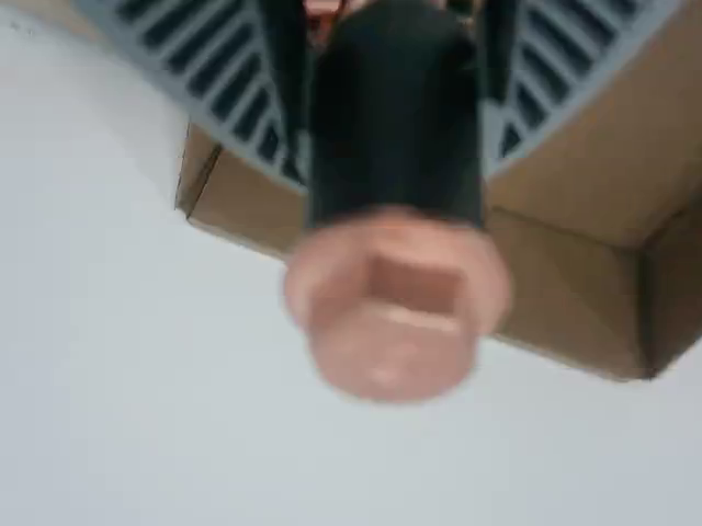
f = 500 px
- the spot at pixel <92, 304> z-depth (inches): 13.7
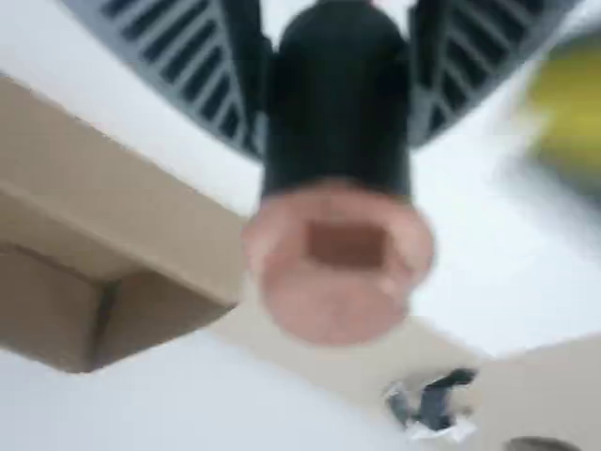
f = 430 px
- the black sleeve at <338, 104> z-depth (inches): 4.4
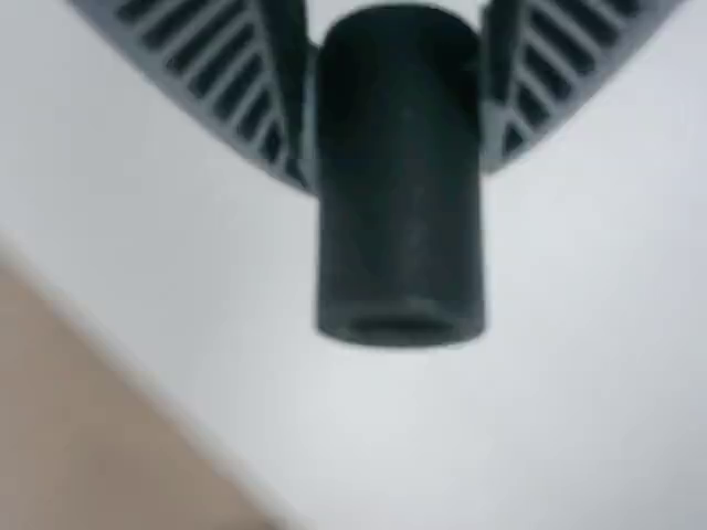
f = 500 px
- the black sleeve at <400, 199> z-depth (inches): 4.1
